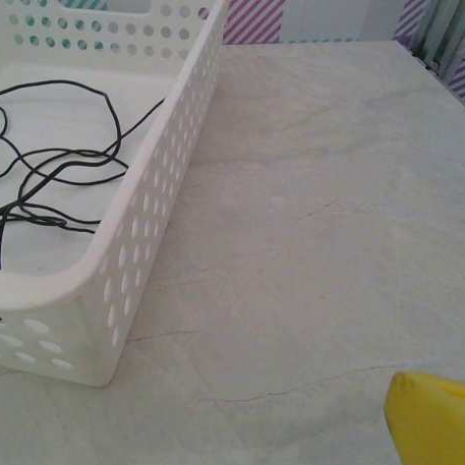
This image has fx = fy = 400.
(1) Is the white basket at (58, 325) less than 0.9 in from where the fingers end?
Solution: No
